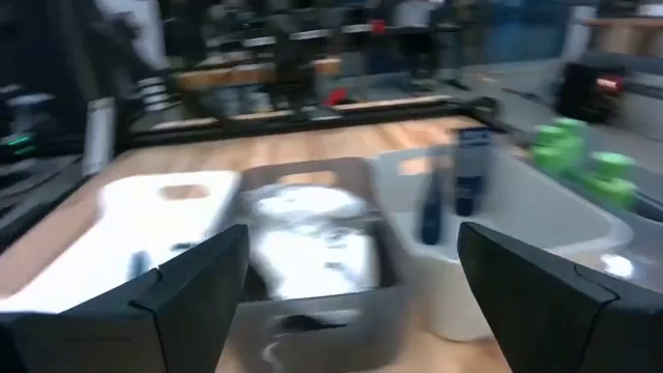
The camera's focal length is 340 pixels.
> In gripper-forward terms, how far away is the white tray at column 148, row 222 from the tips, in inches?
9.1 inches
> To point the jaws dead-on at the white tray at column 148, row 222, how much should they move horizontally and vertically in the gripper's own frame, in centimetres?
20.8 centimetres left and 11.1 centimetres down
